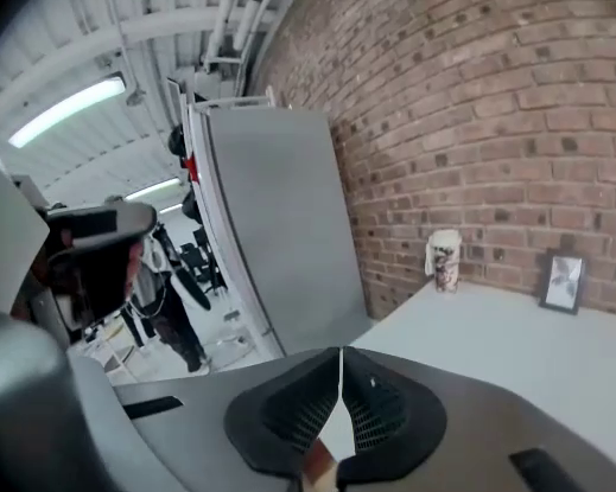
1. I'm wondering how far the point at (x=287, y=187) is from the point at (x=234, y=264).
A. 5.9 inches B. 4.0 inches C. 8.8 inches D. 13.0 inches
D
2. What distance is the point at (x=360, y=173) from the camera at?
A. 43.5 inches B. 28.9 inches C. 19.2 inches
B
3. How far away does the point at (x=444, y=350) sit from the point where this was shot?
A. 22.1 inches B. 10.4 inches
B
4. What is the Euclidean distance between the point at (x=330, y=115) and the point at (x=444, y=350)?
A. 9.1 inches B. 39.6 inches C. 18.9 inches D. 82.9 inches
B
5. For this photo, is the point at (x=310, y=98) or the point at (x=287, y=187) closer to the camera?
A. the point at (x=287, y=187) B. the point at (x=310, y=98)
A
